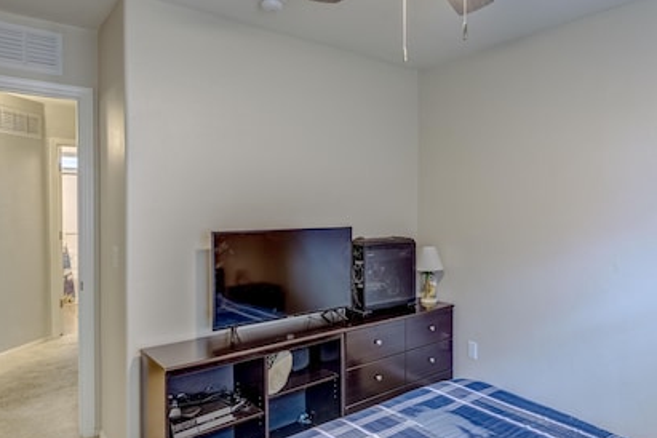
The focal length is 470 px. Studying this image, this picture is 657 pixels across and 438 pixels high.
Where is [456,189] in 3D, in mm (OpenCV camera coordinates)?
(953, -220, 3436)

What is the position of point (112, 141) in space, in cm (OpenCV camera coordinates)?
(-118, -43, 266)

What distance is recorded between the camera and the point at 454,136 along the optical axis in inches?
135

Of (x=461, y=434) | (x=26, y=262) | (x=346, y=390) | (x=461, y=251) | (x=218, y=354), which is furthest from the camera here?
(x=26, y=262)

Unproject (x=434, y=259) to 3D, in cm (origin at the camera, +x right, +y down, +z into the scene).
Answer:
(78, 30, 343)

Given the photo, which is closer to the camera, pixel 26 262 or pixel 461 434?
pixel 461 434

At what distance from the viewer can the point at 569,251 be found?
2721mm

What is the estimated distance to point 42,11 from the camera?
8.80 ft

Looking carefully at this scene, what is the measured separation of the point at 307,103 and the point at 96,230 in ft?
5.04

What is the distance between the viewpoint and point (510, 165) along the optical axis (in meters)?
3.04

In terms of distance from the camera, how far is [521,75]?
2960 millimetres

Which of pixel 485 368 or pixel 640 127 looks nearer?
pixel 640 127

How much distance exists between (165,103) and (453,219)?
2.11 metres

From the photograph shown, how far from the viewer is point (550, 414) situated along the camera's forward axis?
193 centimetres

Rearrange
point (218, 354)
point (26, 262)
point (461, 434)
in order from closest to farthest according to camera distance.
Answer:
1. point (461, 434)
2. point (218, 354)
3. point (26, 262)

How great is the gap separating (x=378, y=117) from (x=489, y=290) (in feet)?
4.87

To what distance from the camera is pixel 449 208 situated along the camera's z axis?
349cm

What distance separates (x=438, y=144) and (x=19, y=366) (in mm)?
4048

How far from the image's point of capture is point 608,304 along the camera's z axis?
2552 mm

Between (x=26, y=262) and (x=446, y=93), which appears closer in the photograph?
(x=446, y=93)

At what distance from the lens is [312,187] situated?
315 cm

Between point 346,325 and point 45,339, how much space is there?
3.75m

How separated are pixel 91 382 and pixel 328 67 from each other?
8.29 ft
